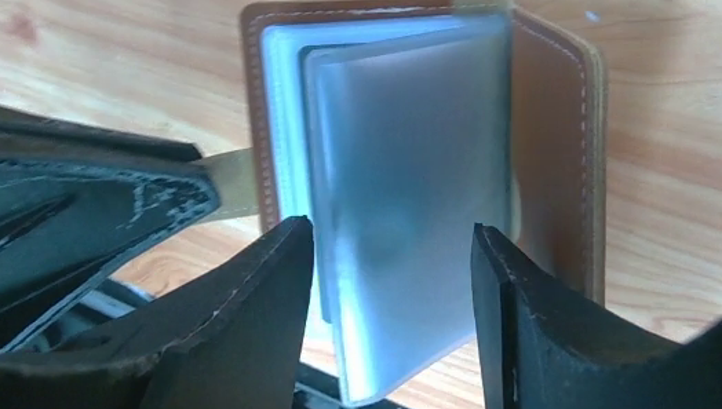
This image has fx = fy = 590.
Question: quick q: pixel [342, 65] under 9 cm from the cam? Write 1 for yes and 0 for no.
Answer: 0

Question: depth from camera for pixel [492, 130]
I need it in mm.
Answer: 160 mm or so.

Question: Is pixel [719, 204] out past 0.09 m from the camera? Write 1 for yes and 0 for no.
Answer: 1

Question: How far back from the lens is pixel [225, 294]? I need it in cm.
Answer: Looks like 9.8 cm.

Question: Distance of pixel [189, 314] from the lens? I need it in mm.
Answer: That's 90 mm.

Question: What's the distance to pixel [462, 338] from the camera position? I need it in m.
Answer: Maybe 0.175 m.

